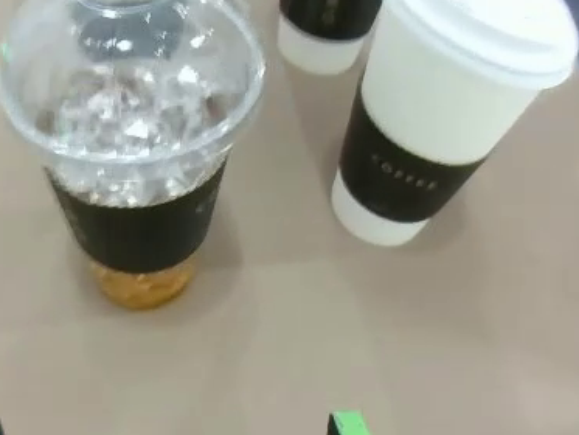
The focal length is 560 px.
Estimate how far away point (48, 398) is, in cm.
26.7
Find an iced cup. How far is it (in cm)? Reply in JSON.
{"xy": [131, 75], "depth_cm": 15.3}
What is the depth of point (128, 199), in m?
0.186
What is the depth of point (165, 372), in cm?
27.9
